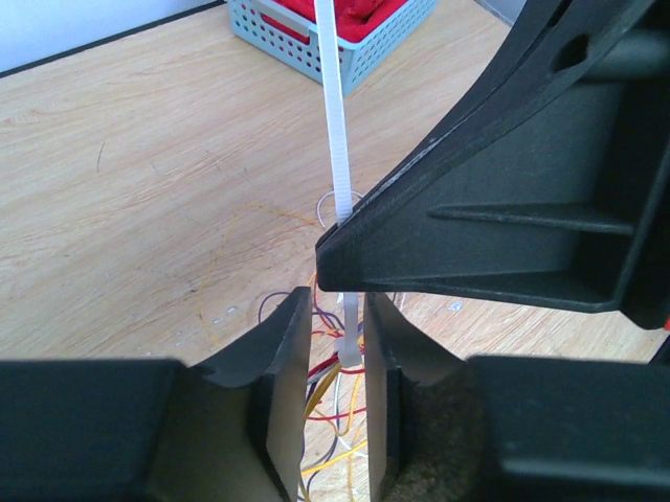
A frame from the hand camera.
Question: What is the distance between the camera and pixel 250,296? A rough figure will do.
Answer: Estimated at 39 cm.

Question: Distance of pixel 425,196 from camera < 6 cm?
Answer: No.

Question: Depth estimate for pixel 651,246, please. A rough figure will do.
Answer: I'd estimate 10 cm.

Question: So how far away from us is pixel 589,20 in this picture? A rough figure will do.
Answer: Somewhere near 9 cm.

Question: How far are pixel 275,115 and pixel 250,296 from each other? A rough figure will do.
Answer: 24 cm

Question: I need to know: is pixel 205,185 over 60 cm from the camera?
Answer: No.

